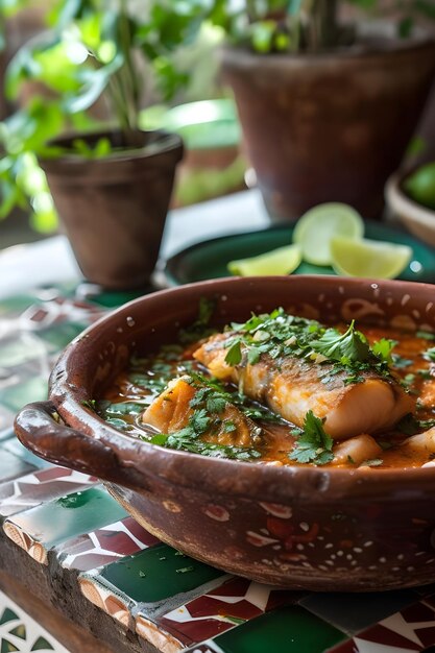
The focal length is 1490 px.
Question: Work out how much farther the dark brown flower pot at pixel x=115, y=204 lies from the camera than the clay bowl handle at pixel x=66, y=443 does.
Answer: 478 millimetres.

Question: The spot at pixel x=402, y=7 — depth?
Answer: 1495 millimetres.

Question: I want to know how far the lime wedge at pixel x=368, y=258 is from the camera.
Answer: 1131 millimetres.

Question: Between the fish fillet at pixel x=310, y=391 and the spot at pixel x=383, y=136, what's closest to the camera?
Answer: The fish fillet at pixel x=310, y=391.

Question: What's the camera depth reading for the red patterned tile at pixel x=222, y=609?
Answer: 744 millimetres.

Question: From the camera, how far is the spot at pixel x=322, y=184?
Answer: 1337 millimetres.

Question: If I'm looking through this camera, how far away is the spot at pixel x=250, y=546?
Answer: 701 millimetres.

